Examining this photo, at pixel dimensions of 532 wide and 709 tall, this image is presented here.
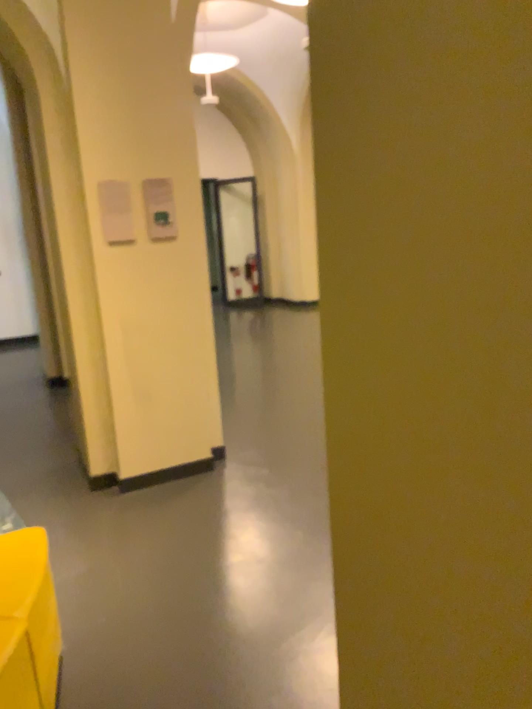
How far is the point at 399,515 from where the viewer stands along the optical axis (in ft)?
2.01

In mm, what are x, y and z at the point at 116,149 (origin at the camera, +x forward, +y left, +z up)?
(3064, 760, 1009)

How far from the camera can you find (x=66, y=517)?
3117 millimetres

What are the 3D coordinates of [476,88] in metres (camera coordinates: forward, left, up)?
(0.44, -0.16, 0.19)

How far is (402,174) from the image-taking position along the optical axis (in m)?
0.53

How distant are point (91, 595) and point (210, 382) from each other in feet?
4.72

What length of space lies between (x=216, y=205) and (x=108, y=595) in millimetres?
2160

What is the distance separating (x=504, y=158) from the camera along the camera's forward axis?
0.43 m

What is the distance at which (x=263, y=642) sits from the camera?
210cm

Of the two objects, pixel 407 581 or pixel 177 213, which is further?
pixel 177 213

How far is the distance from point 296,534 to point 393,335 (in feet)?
7.85

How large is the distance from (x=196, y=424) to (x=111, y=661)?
1.61 metres

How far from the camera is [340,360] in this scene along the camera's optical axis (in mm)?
673

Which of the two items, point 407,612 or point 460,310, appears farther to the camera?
point 407,612

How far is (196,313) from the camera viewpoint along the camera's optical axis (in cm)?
349

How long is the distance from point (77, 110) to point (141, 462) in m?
1.91

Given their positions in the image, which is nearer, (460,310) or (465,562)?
(460,310)

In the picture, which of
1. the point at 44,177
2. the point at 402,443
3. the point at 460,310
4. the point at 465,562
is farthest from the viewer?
the point at 44,177

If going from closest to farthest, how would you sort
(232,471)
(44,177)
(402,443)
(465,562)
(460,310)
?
(460,310)
(465,562)
(402,443)
(44,177)
(232,471)

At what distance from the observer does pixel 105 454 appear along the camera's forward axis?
339 cm

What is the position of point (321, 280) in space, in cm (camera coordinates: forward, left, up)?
(68, -6, 8)

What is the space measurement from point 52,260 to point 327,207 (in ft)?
9.64

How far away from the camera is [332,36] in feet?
1.97
